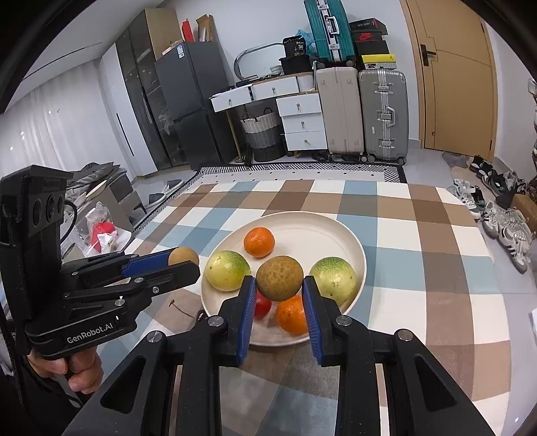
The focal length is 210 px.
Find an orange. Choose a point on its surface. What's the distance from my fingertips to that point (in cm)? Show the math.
Where the fingertips would meet: at (279, 288), depth ≈ 12.9 cm
Orange: at (260, 239), depth ≈ 29.1 cm
Ahead = object depth − fingertip depth = 29.1 − 12.9 = 16.2 cm
Right of the fingertips ≈ -2.6 cm
Down from the fingertips ≈ -2.5 cm
Straight-line distance = √(ahead² + right² + down²) = √(16.2² + (-2.6)² + (-2.5)²) = 16.6 cm
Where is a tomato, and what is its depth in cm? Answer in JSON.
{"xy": [263, 305], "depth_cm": 22.3}
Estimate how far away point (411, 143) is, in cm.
195.6
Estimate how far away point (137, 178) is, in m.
3.33
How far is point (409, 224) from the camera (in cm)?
29.7
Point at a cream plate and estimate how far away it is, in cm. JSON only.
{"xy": [308, 236], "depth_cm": 31.8}
